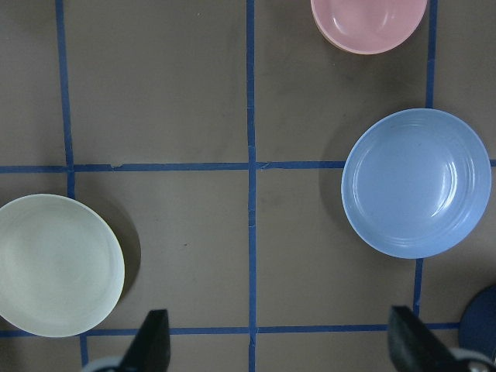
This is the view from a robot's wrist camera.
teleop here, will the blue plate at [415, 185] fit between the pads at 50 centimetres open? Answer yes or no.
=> yes
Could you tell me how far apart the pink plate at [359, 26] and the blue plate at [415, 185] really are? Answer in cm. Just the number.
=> 22.4
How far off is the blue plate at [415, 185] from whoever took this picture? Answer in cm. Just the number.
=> 49.5
